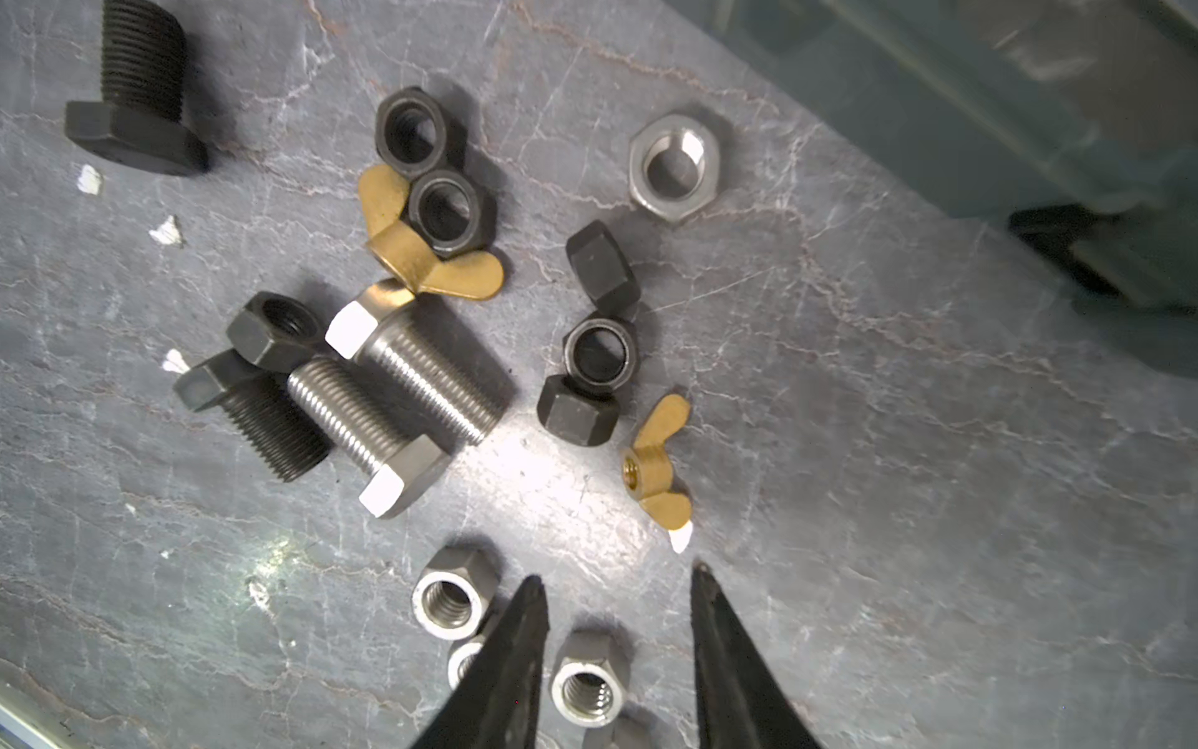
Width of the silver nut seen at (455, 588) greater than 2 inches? No.
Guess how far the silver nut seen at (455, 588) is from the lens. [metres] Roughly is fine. ~0.15 metres.
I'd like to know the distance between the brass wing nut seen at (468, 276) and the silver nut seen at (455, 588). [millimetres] ~100 millimetres.
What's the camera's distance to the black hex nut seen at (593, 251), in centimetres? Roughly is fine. ~11 centimetres.
